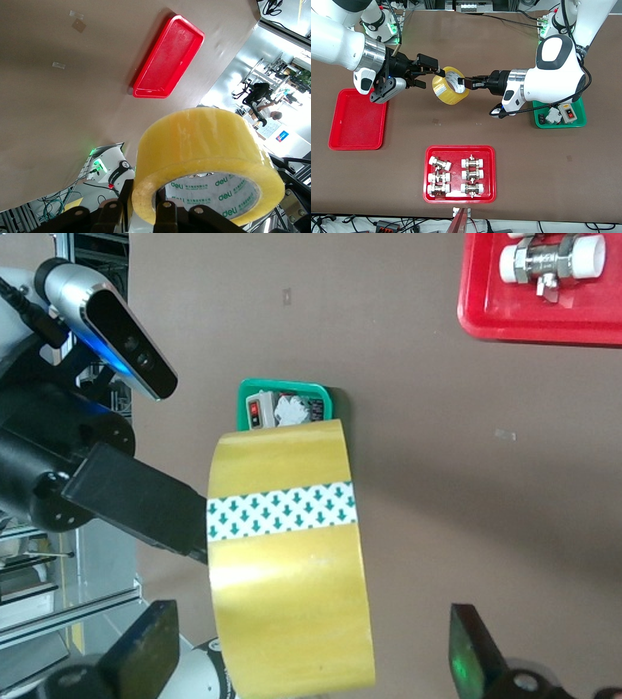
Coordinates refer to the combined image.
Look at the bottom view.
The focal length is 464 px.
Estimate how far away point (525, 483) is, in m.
0.58
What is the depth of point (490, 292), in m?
0.58
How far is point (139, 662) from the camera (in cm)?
12.1
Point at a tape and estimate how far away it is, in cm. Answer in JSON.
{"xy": [289, 563], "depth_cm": 14.9}
